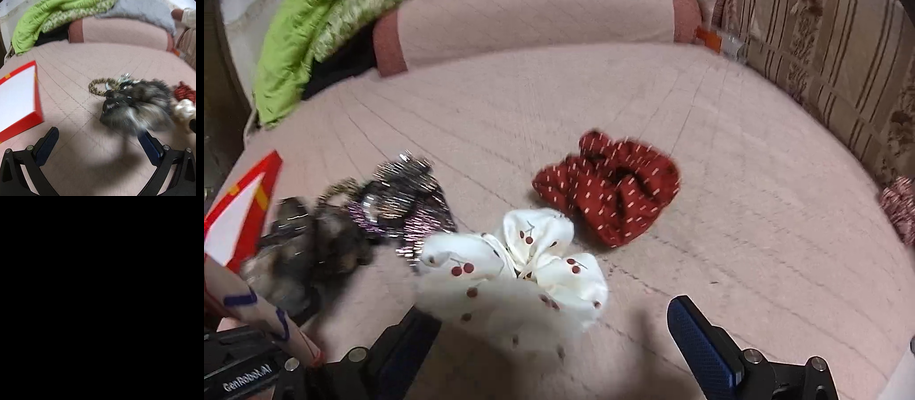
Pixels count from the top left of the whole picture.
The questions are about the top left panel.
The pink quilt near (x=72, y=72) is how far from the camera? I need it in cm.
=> 24.8 centimetres
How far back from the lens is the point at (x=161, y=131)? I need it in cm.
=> 13.0 centimetres
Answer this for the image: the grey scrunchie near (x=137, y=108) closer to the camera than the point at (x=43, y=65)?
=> yes
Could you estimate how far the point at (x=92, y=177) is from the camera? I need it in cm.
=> 8.8 centimetres
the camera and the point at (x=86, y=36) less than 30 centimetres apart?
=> no
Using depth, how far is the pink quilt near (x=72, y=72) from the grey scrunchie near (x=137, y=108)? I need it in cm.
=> 21.0 centimetres
